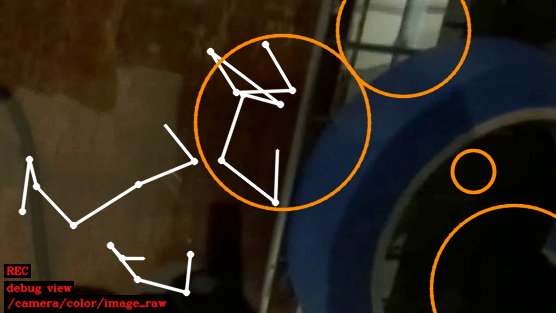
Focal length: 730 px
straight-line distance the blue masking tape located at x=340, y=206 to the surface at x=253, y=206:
10 cm
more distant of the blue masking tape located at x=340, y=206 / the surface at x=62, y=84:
The surface at x=62, y=84
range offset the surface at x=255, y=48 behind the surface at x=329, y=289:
7 cm
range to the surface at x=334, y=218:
19 cm
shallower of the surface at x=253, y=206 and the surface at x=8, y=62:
The surface at x=8, y=62
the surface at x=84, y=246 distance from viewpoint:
26 cm
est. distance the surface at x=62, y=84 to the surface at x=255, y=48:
7 cm
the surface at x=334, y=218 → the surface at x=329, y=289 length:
2 cm
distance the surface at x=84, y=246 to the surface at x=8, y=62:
7 cm
